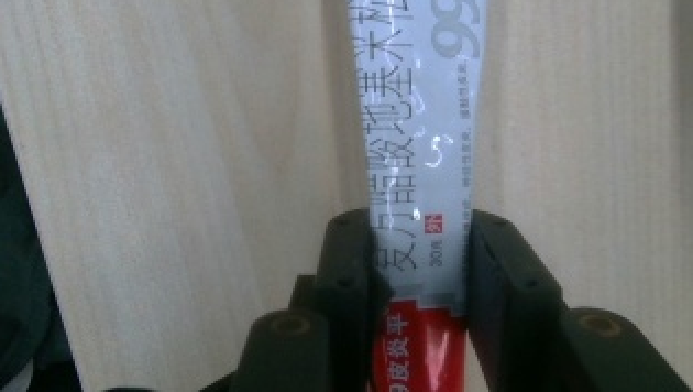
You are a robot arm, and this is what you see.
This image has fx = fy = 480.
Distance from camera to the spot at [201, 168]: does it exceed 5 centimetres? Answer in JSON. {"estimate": true}
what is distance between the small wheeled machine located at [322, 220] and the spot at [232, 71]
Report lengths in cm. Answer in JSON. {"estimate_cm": null}
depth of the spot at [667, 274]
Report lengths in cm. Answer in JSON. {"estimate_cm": 11.1}
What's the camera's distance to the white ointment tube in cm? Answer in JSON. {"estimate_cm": 7.2}
